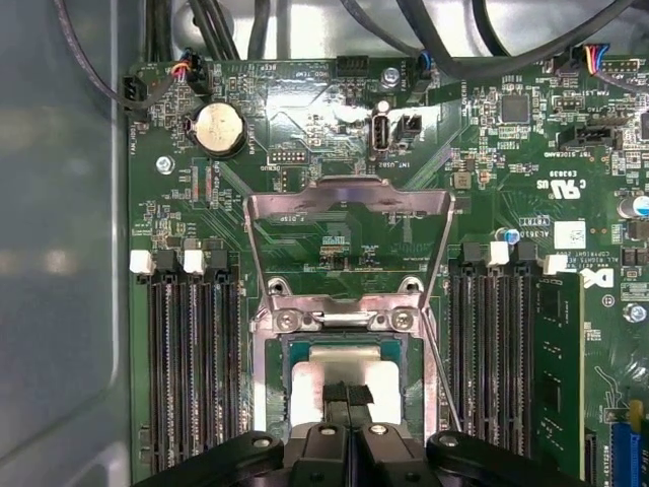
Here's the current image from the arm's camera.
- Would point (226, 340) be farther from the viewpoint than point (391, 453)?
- yes
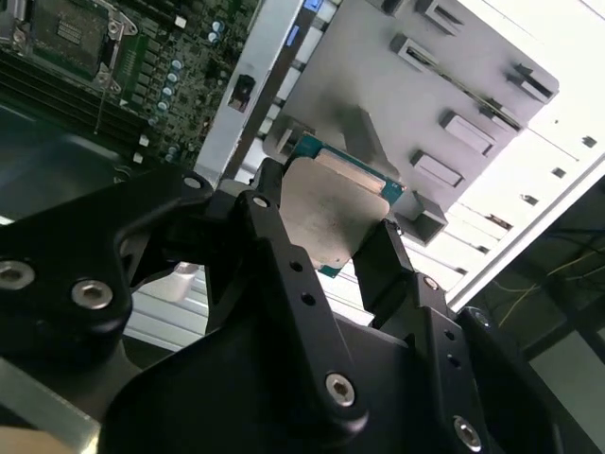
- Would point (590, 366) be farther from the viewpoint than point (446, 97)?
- yes
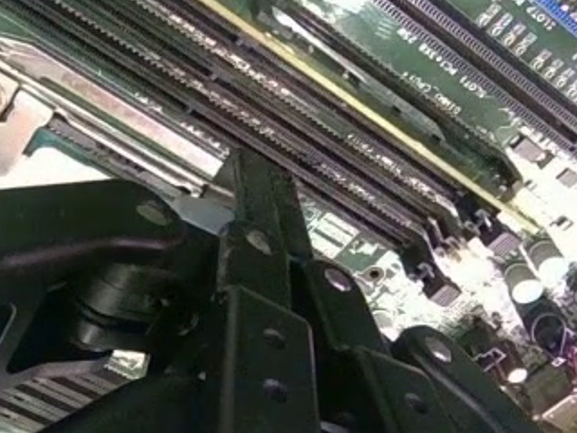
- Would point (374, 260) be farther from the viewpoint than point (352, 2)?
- yes
